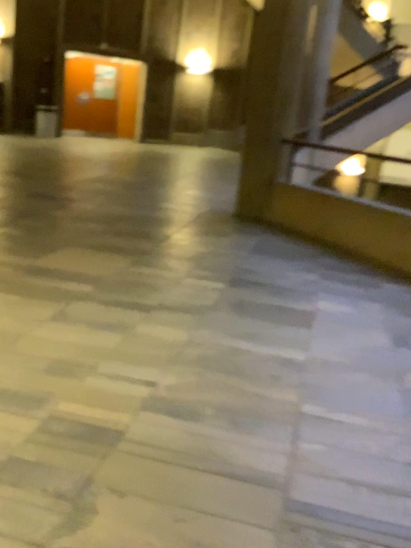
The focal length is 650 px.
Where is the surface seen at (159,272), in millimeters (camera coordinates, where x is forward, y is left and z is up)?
(4374, 309, 10)

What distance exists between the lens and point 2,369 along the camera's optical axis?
2.73 m

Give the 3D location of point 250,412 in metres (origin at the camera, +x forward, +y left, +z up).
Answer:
(2.60, -0.18, -0.54)

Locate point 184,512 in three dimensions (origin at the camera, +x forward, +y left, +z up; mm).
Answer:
(1941, 64, -691)

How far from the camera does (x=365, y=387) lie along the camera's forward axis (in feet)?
9.72

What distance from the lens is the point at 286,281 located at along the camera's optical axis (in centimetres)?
451

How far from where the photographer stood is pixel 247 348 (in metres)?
3.25

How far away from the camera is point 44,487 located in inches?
78.0

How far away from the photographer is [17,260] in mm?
4331

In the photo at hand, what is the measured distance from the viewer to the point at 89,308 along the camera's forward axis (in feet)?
11.7

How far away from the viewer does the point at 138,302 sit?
147 inches

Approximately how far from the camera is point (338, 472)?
2.25 metres

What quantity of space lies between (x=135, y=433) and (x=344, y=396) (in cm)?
97

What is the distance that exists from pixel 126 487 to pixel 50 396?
657 mm
